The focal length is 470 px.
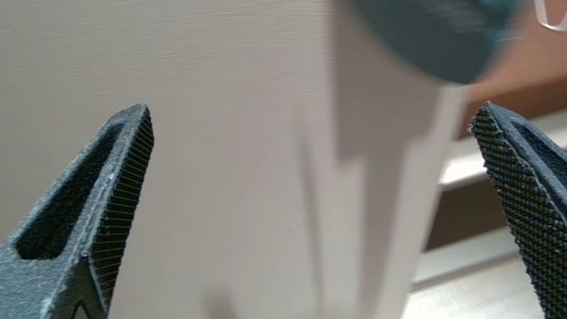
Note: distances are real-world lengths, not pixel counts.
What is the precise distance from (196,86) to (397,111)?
148 mm

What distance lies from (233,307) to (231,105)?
278 mm

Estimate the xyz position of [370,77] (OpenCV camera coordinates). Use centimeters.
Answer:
(5.4, -5.2, 29.3)

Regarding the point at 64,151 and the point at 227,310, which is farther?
the point at 227,310

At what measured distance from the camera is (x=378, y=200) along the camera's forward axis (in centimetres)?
41.9

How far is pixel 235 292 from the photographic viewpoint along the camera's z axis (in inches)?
18.12

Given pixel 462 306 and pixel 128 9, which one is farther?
pixel 462 306

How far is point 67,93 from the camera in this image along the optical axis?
232 mm

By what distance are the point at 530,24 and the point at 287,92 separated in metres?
0.538

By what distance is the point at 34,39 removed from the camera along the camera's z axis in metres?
0.205

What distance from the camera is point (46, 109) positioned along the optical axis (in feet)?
0.772

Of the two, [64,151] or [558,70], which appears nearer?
[64,151]

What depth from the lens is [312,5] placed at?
0.237m

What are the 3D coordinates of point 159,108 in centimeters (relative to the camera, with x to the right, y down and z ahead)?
(-6.9, -2.9, 25.8)

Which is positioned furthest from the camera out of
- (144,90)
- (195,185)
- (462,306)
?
(462,306)

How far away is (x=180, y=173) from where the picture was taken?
305 millimetres

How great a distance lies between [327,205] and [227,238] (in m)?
0.087

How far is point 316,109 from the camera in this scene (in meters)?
0.301

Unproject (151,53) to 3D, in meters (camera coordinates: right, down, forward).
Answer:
(-0.066, -0.053, 0.230)

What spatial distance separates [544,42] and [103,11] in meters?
0.621

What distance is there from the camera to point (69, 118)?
0.800 ft

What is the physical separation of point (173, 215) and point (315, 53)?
0.514 feet

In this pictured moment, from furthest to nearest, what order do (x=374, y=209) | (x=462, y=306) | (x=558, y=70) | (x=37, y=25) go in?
(x=462, y=306) → (x=558, y=70) → (x=374, y=209) → (x=37, y=25)
